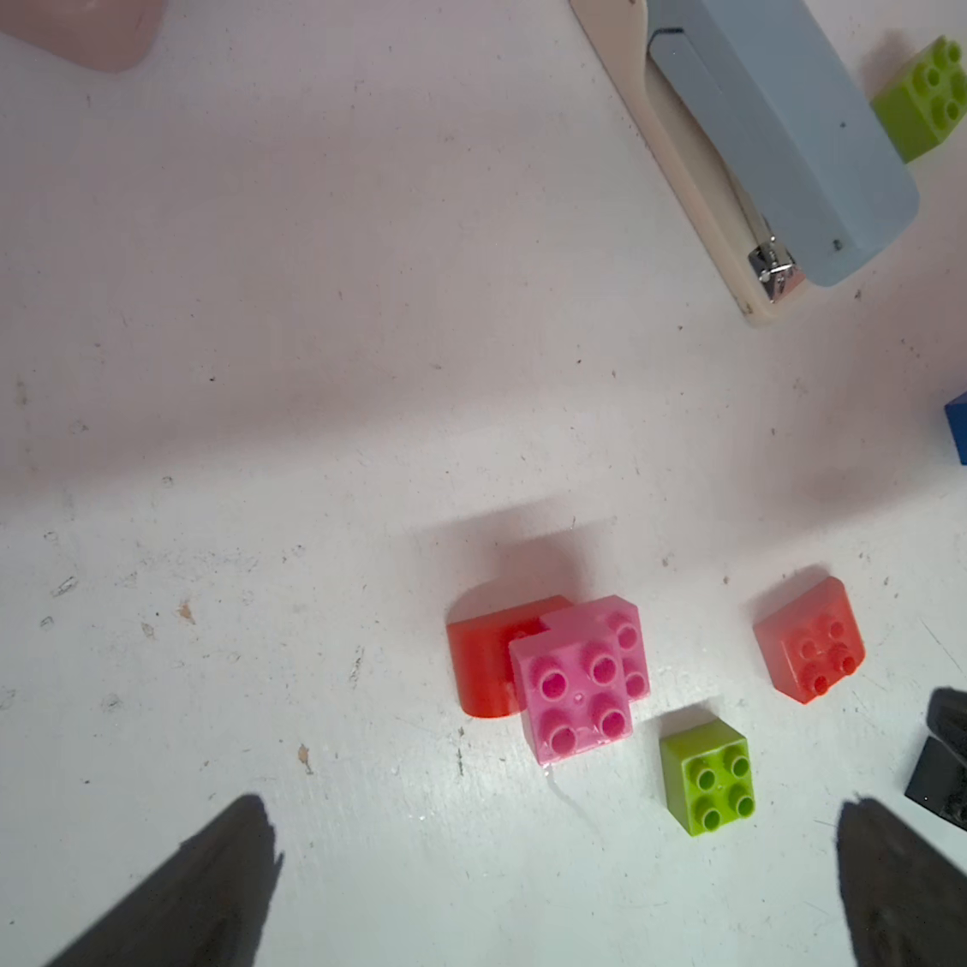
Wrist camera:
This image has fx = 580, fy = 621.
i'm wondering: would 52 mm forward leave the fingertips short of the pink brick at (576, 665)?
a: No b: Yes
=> b
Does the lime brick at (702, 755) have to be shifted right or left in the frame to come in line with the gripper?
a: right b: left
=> b
